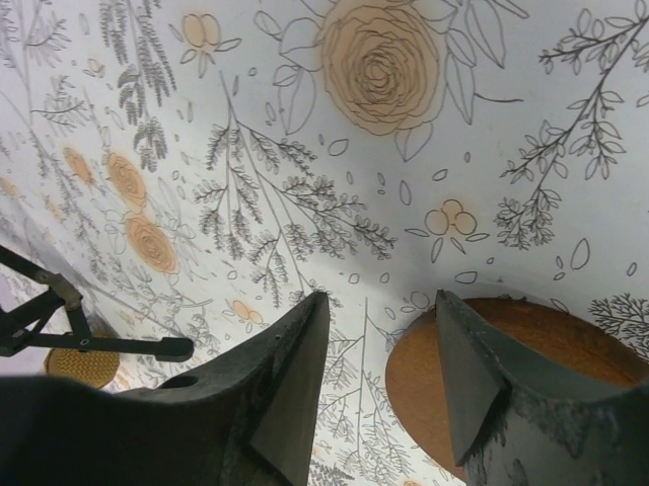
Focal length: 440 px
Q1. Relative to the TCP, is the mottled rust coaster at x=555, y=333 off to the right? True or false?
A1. True.

